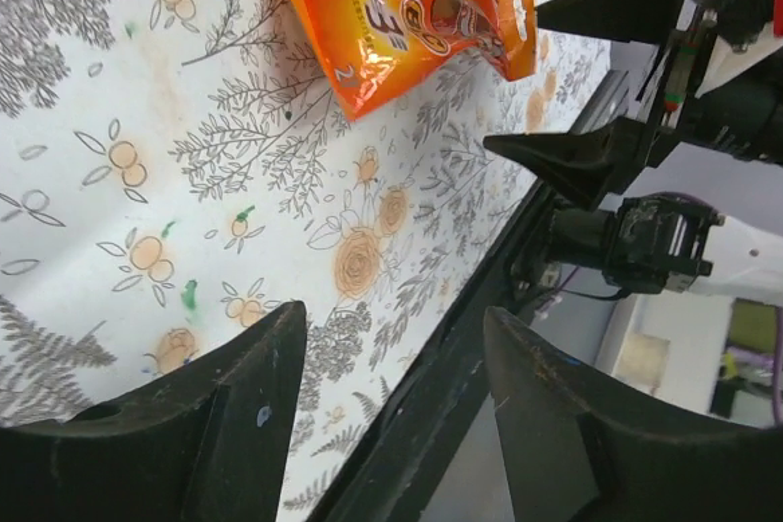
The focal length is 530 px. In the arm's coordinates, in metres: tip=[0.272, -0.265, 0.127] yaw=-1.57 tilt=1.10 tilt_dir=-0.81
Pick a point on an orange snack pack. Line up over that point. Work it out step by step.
Orange snack pack: at (380, 30)
Where the gripper would land: (180, 264)
Error right in the image ~ 0.074 m
Error up in the image ~ 0.094 m
Image right, in the arm's axes = (cos(yaw), sin(yaw)) = (cos(-1.57), sin(-1.57)) = (0.001, -1.000)
Image up, in the arm's axes = (-sin(yaw), cos(yaw)) = (1.000, 0.001)
Move = error right * image right + error up * image up = 0.074 * (0.001, -1.000) + 0.094 * (1.000, 0.001) = (0.094, -0.074) m
Goal = tip + move = (0.272, -0.265) + (0.094, -0.074) = (0.366, -0.339) m
Length of the move = sqrt(0.094**2 + (-0.074)**2) = 0.120 m
Lined up before the move (within 0.02 m)? 0.120 >= 0.02, so no
